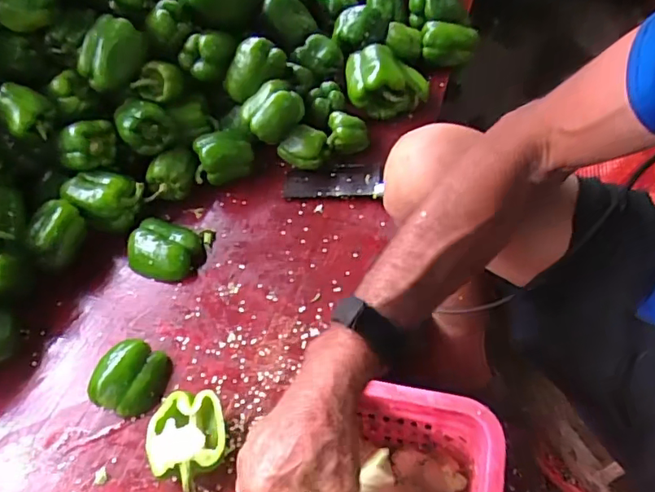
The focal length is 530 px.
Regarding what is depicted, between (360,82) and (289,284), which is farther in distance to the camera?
(360,82)

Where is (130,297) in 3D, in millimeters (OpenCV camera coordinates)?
(-242, 64, 655)

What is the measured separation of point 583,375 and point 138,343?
44.2 centimetres

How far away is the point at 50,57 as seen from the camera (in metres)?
0.696

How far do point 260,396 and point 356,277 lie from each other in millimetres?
182

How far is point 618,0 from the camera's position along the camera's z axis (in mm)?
1265

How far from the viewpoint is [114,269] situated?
2.263 feet

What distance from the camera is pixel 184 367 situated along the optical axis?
594 mm

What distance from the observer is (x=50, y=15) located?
650 millimetres

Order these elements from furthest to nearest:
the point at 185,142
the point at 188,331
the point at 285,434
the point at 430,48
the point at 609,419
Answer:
the point at 430,48 → the point at 185,142 → the point at 188,331 → the point at 609,419 → the point at 285,434

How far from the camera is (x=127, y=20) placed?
0.677 metres

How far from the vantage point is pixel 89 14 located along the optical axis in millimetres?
689

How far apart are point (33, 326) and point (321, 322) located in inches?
13.76

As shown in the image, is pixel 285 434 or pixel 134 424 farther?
pixel 134 424

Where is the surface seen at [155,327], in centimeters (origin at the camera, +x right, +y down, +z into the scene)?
(-20.1, 9.5, 62.4)

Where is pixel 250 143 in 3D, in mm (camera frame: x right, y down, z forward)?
(-108, -142, 740)

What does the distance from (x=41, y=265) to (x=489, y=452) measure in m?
0.545

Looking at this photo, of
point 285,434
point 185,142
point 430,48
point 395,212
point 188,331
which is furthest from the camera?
point 430,48

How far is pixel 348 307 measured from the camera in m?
0.619

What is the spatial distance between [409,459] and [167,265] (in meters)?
0.385

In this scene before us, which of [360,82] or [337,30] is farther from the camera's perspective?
[337,30]

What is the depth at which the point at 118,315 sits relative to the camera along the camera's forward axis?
632mm

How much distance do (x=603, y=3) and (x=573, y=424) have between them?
1.022 m
